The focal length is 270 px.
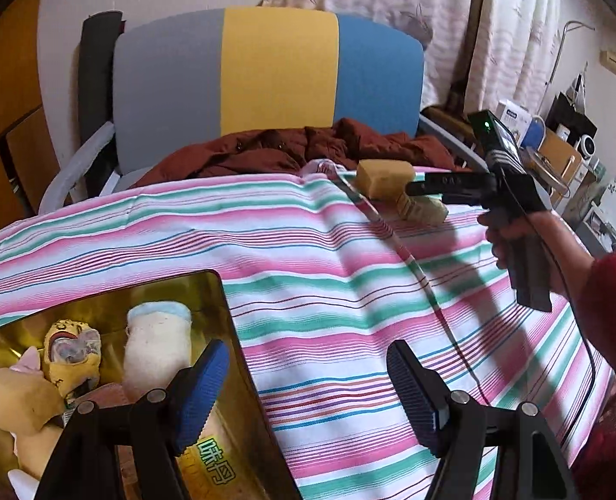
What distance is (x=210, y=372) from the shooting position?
9.2 centimetres

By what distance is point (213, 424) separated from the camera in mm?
136

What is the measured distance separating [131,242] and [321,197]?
254mm

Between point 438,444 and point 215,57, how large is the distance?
0.923 m

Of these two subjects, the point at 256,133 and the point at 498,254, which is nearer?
the point at 498,254

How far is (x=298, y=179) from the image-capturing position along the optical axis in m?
0.402

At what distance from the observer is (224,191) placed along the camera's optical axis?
0.342 metres

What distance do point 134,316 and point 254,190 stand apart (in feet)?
0.767

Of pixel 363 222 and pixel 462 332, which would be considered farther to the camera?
pixel 363 222

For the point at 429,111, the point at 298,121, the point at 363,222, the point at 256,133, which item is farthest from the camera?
the point at 429,111

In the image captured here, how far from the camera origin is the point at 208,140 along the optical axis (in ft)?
2.534

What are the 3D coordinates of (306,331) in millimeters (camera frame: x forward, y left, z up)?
(208, 1, -66)

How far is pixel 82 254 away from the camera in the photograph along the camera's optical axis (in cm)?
24.0

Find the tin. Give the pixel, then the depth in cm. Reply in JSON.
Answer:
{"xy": [239, 358], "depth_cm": 14.6}

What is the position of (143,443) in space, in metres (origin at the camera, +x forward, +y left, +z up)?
(0.047, 0.045, -0.051)

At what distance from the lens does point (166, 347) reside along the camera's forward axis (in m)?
0.149

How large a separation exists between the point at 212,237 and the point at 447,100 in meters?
1.384

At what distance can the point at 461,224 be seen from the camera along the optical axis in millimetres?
376
